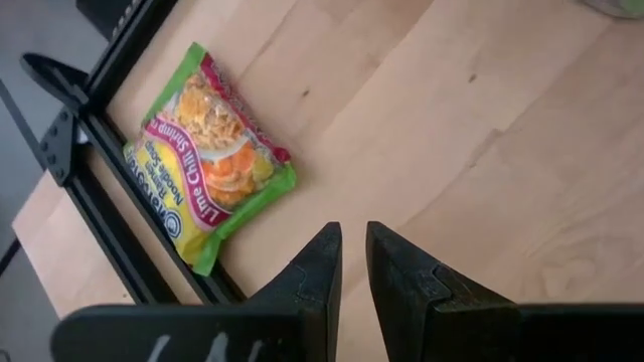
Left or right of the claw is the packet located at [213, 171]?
Left.
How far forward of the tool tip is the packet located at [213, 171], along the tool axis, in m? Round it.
0.12 m.
